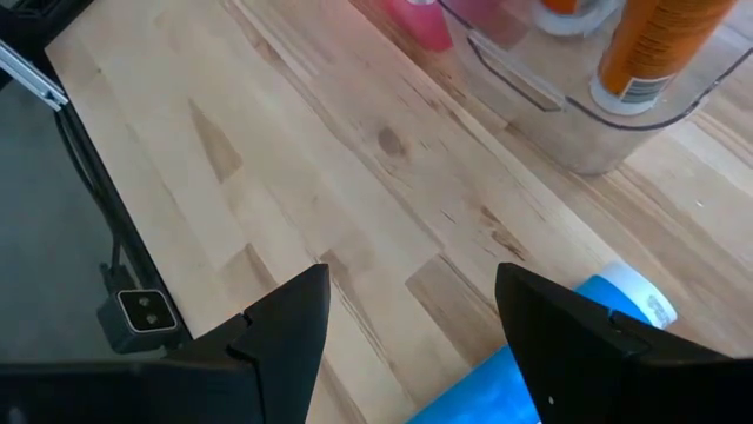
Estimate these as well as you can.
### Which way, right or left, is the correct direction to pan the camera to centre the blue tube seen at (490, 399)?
Right

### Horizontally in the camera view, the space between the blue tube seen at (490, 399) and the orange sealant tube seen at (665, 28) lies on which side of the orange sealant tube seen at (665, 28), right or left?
Left

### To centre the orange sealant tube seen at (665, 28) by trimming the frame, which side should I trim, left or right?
Left

